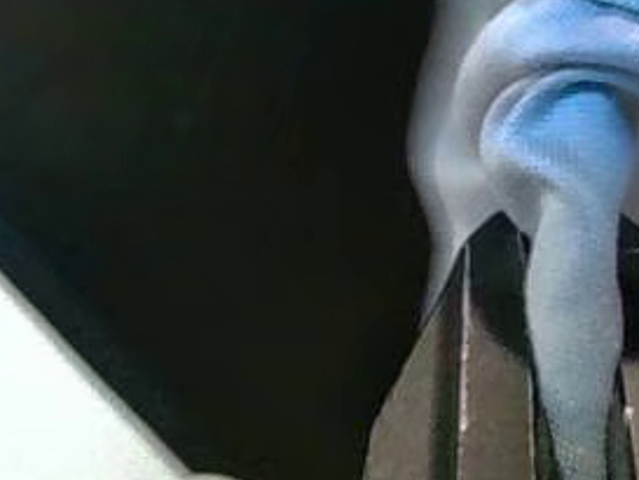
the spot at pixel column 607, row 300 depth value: 7.3 centimetres
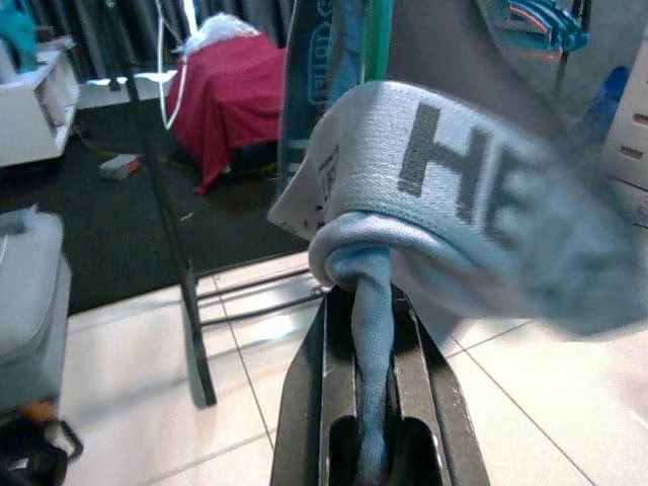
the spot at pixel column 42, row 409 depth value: 89.8 centimetres
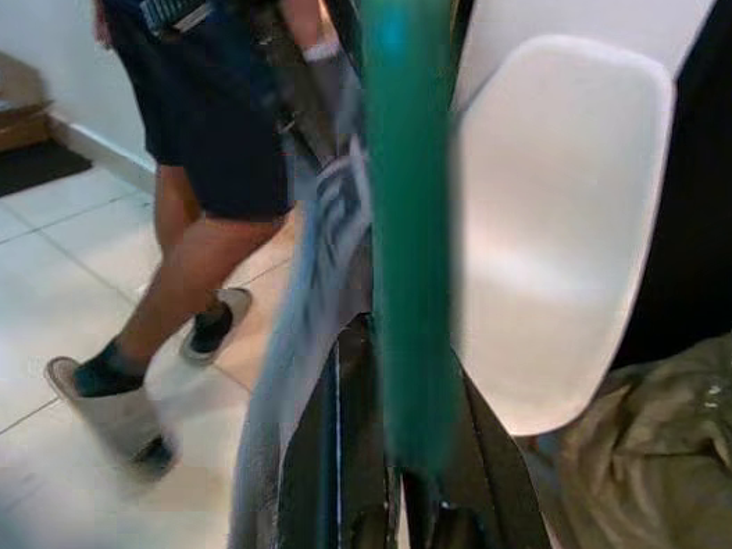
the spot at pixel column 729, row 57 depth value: 80.6 centimetres
